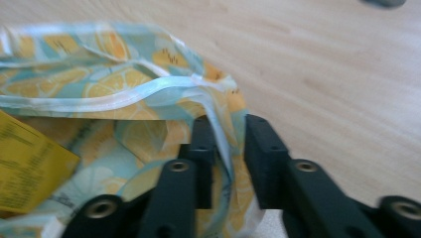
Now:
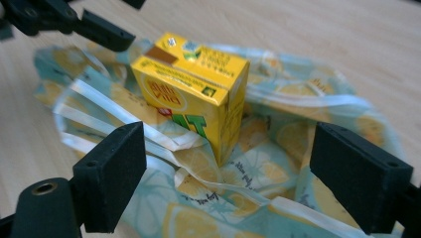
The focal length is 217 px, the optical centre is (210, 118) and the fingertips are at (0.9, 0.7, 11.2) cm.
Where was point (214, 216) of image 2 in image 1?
out of view
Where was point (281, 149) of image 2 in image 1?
[130, 154]
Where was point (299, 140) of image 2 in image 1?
[150, 139]
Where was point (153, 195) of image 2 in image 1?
out of view
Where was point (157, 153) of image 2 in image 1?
out of view
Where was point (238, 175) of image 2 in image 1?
[62, 211]
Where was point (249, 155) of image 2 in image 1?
[80, 177]
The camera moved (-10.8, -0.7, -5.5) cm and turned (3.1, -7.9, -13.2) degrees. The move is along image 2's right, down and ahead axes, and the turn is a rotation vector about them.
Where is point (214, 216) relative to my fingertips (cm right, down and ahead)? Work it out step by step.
In image 1: out of view, so can't triangulate
Estimated depth ≈ 15.1 cm
Right of the camera = (x − centre x) × depth / focal length = (214 − 210) × 15.1 / 217 = 0.3 cm
Down from the camera = (y − centre y) × depth / focal length = (216 − 118) × 15.1 / 217 = 6.8 cm
From the fingertips = (right, down, depth) − fingertips = (0.3, 6.8, 15.1) − (0.9, 0.7, 11.2) = (-0.6, 6.1, 3.9) cm
If I closed now, would that point be between the fingertips? no
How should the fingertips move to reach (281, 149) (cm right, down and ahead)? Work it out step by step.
In image 1: (130, 154)
Lens distortion: small
Corrected for the turn = (130, 154) rotated by (-3.1, 7.9, 13.2) degrees = (155, 149)
Parallax in x = 155 − 281 = -126 px
Pixels from centre = 155 − 210 = -55 px
Depth = (focal length × move right − pixels from centre × move ahead) / parallax = (217 × (-10.8) − (-55) × (-5.5)) / (-126) = (-2343.6 − 302.5) / (-126) = -2646.1 / (-126) = 21.0 cm
Right of the camera = (x − centre x) × depth / focal length = (281 − 210) × 21.0 / 217 = 6.9 cm
Down from the camera = (y − centre y) × depth / focal length = (149 − 118) × 21.0 / 217 = 3.0 cm
From the fingertips = (right, down, depth) − fingertips = (6.9, 3.0, 21.0) − (0.9, 0.7, 11.2) = (6.0, 2.3, 9.8) cm
If I closed now, would that point be between the fingertips? no
